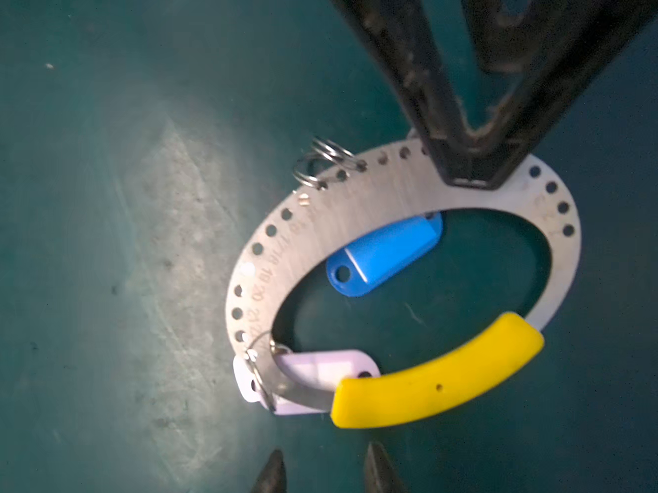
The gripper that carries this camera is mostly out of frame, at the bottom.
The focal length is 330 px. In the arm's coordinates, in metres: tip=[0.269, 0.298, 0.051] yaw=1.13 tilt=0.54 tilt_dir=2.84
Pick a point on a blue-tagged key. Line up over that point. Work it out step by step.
Blue-tagged key: at (364, 263)
Going straight down, the gripper lands at: (326, 422)
Error right in the image ≈ 0.013 m
Error up in the image ≈ 0.058 m
Image right, in the arm's axes = (cos(yaw), sin(yaw)) = (cos(1.13), sin(1.13)) = (0.427, 0.904)
Image up, in the arm's axes = (-sin(yaw), cos(yaw)) = (-0.904, 0.427)
Move = error right × image right + error up × image up = 0.013 × (0.427, 0.904) + 0.058 × (-0.904, 0.427) = (-0.047, 0.037) m
New position = tip + move = (0.269, 0.298) + (-0.047, 0.037) = (0.222, 0.335) m
Length of the move = √((-0.047)² + 0.037²) = 0.060 m
Lined up to begin with (within 0.02 m)? 0.060 ≥ 0.02, so no
